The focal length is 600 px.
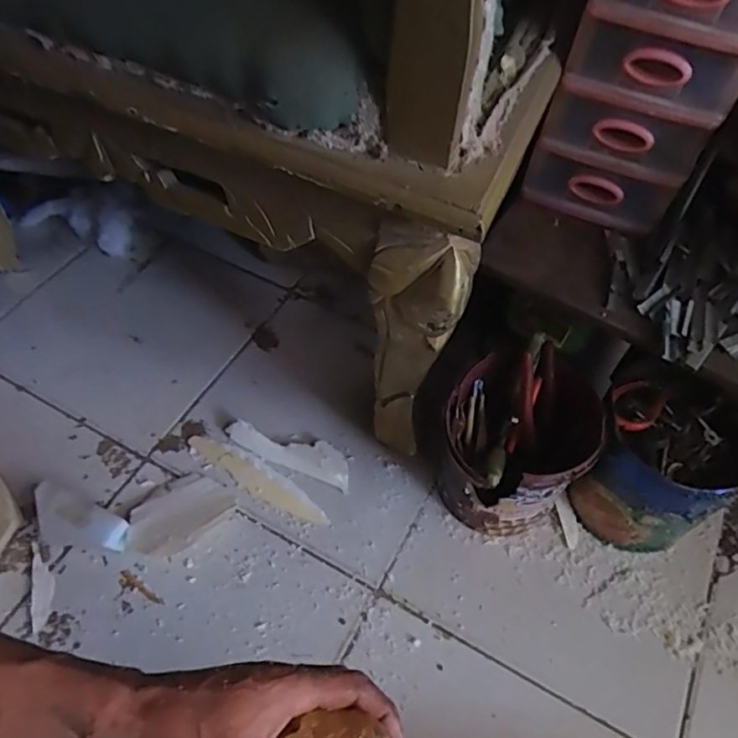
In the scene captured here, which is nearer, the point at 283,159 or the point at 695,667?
the point at 283,159

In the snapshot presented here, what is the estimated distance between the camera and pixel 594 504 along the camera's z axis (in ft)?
2.022

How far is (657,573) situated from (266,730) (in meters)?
0.466

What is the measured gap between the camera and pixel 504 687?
1.835 ft

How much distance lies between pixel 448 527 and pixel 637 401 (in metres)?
0.238

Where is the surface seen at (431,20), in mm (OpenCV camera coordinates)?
(34, -190, 326)

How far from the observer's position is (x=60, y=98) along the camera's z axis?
17.70 inches

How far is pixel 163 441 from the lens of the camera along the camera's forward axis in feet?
2.223

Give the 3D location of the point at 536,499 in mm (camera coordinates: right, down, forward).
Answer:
(157, 122, 560)

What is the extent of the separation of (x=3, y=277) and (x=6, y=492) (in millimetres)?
313

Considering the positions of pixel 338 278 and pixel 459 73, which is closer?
pixel 459 73

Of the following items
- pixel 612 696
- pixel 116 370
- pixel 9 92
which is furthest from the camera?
pixel 116 370

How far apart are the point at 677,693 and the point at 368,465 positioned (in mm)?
368

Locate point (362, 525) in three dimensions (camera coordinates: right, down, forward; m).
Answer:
(-0.007, 0.167, 0.639)

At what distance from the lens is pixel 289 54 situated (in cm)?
37.3

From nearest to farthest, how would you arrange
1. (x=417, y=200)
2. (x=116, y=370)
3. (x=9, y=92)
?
(x=417, y=200)
(x=9, y=92)
(x=116, y=370)

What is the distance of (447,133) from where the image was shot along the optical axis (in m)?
0.367

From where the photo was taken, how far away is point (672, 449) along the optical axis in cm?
57.9

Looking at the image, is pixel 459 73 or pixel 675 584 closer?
pixel 459 73

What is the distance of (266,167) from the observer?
0.414 m

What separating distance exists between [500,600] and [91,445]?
0.472m

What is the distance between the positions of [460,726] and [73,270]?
708 millimetres

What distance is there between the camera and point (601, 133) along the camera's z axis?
0.512 m
